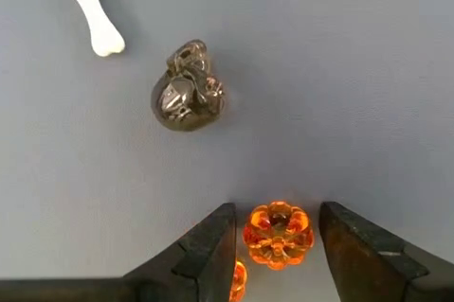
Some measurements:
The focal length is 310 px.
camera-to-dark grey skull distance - 0.077 m
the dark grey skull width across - 0.019 m
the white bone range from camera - 0.082 m
